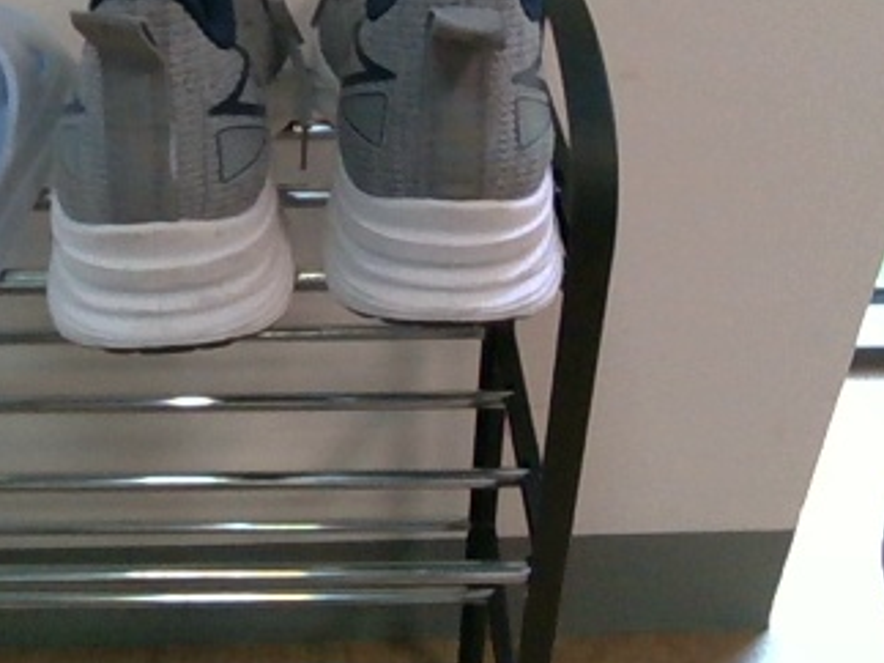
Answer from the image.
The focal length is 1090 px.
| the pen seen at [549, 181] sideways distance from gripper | Not in the image. |
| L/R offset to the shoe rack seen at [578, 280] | Right: 65 mm. |
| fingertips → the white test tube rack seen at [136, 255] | Not found. |
